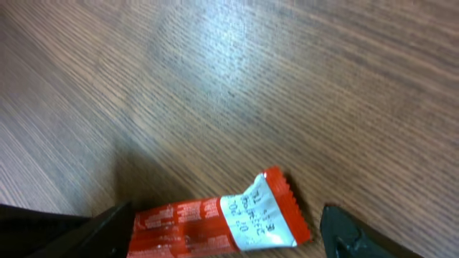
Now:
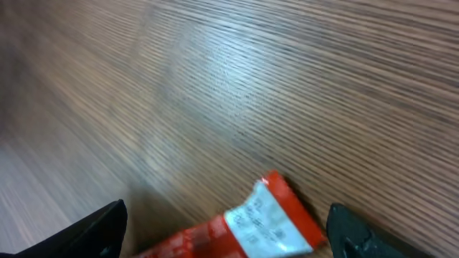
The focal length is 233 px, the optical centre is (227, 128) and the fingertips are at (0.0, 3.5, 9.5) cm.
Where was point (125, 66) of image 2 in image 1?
[115, 20]
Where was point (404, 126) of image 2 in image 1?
[386, 95]
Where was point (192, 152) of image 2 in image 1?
[181, 112]
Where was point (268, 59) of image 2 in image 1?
[263, 21]
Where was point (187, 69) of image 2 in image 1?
[181, 28]
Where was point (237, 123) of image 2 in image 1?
[227, 84]
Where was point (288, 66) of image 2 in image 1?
[282, 30]
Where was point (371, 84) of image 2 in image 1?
[359, 52]
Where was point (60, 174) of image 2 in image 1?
[39, 130]
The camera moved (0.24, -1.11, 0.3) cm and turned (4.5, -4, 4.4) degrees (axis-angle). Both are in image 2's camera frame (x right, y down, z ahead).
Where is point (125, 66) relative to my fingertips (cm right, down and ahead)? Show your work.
In image 1: (115, 20)
Lens distortion: small
Without the rotation = (115, 20) rotated by (-4.5, 4, -4.4) degrees = (131, 52)
Shift in y = 52 - 66 = -14 px
Pixels from centre = 52 - 128 = -76 px
Depth = (focal length · move down - pixels from centre · move ahead) / shift = (233 · (-1.11) - (-76) · 0.3) / (-14) = (-258.63 - (-22.8)) / (-14) = -235.83 / (-14) = 16.8 cm
Right of the camera = (x - centre x) · depth / focal length = (125 - 227) · 16.8 / 233 = -7.4 cm
Down from the camera = (y - centre y) · depth / focal length = (66 - 128) · 16.8 / 233 = -4.5 cm
From the fingertips = (right, down, depth) - fingertips = (-7.4, -4.5, 16.8) - (0.0, 3.5, 9.5) = (-7.4, -8.0, 7.3) cm
Between the fingers? no
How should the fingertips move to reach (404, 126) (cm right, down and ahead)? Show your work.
In image 1: (386, 95)
Lens distortion: small
Without the rotation = (386, 95) rotated by (-4.5, 4, -4.4) degrees = (407, 99)
Shift in y = 99 - 126 = -27 px
Pixels from centre = 99 - 128 = -29 px
Depth = (focal length · move down - pixels from centre · move ahead) / shift = (233 · (-1.11) - (-29) · 0.3) / (-27) = (-258.63 - (-8.7)) / (-27) = -249.93 / (-27) = 9.3 cm
Right of the camera = (x - centre x) · depth / focal length = (404 - 227) · 9.3 / 233 = 7.1 cm
Down from the camera = (y - centre y) · depth / focal length = (126 - 128) · 9.3 / 233 = -0.1 cm
From the fingertips = (right, down, depth) - fingertips = (7.1, -0.1, 9.3) - (0.0, 3.5, 9.5) = (7.1, -3.6, -0.2) cm
Between the fingers? no
